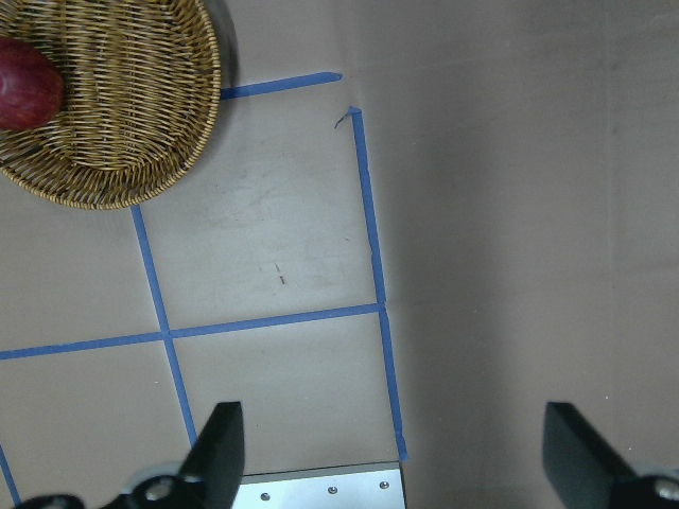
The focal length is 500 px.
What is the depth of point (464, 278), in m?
0.523
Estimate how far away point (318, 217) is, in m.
0.510
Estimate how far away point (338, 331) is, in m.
0.544
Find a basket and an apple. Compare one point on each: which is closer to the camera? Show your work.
Basket: at (138, 63), depth ≈ 46.8 cm
Apple: at (32, 84), depth ≈ 42.4 cm
Compare the depths: 42.4 < 46.8
Closer: apple
